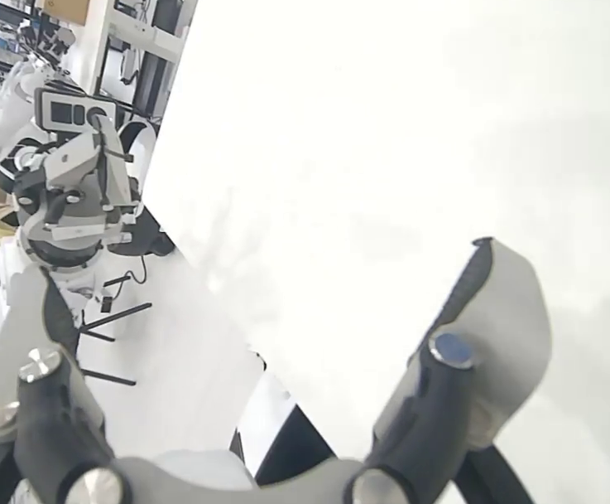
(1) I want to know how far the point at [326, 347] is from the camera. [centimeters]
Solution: 32.1 cm.
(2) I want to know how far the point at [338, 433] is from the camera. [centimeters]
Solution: 30.3 cm.
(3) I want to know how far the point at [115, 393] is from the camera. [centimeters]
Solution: 260.8 cm.
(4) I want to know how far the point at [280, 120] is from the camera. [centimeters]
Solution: 38.3 cm.
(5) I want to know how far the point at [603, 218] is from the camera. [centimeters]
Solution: 19.2 cm.
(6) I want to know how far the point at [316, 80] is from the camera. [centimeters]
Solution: 34.6 cm.
